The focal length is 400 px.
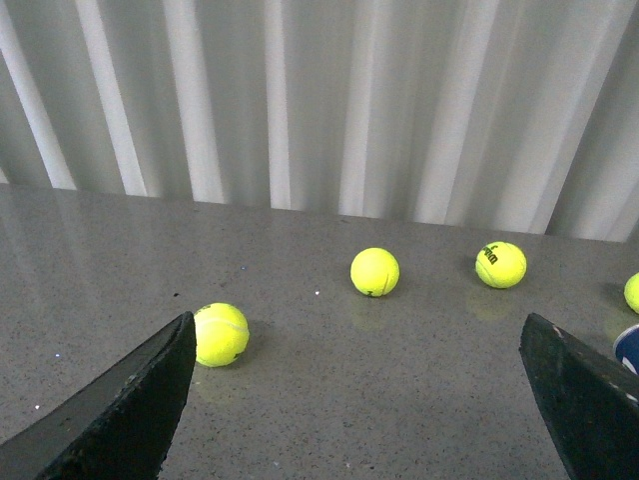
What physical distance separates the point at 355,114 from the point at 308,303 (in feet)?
1.089

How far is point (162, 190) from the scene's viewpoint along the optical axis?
0.813m

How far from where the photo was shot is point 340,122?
26.85 inches

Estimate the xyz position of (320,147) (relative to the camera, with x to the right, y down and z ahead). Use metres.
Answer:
(0.004, -0.175, 0.711)

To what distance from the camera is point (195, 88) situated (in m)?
0.668

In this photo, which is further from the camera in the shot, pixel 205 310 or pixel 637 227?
pixel 637 227

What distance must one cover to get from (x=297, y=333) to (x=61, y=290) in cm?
32.6

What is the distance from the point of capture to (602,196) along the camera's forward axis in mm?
691

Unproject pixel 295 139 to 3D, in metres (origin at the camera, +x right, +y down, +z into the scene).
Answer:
(-0.042, -0.186, 0.700)

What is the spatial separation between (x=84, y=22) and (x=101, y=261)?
1.245ft

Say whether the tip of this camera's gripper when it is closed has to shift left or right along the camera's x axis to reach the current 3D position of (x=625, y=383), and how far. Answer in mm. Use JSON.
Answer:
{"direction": "right", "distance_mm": 48}

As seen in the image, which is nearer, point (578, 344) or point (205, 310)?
point (578, 344)

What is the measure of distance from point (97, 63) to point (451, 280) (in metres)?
0.674

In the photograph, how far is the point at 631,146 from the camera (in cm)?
63.8

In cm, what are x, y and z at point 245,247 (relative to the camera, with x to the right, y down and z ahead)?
(-12.0, 0.3, 65.0)

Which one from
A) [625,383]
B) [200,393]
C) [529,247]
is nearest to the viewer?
[625,383]

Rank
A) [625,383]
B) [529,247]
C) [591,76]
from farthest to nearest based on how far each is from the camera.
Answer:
[529,247], [591,76], [625,383]

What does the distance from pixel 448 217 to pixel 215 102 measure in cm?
47.2

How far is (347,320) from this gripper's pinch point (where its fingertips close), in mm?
418

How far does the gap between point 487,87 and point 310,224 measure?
0.369 metres

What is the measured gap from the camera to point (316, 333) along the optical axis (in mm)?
488

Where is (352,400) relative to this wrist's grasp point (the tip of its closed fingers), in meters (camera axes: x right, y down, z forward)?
(0.026, 0.137, 0.305)

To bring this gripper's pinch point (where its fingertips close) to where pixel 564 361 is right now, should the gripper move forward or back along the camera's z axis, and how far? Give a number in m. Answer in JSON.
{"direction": "back", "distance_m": 0.018}

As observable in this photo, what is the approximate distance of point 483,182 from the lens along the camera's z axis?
2.337 feet

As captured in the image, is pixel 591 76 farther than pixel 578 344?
Yes

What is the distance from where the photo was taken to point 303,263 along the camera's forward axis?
0.617m

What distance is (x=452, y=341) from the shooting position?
1.602ft
